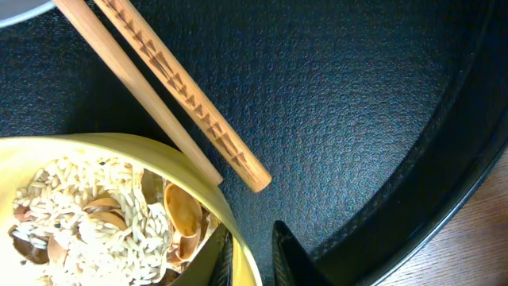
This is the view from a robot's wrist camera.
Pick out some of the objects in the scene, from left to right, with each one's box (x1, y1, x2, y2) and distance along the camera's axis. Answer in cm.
- black round tray: [0, 0, 508, 284], 12.0 cm
- white rice: [12, 157, 171, 285], 10.2 cm
- wooden chopstick: [53, 0, 222, 185], 7.2 cm

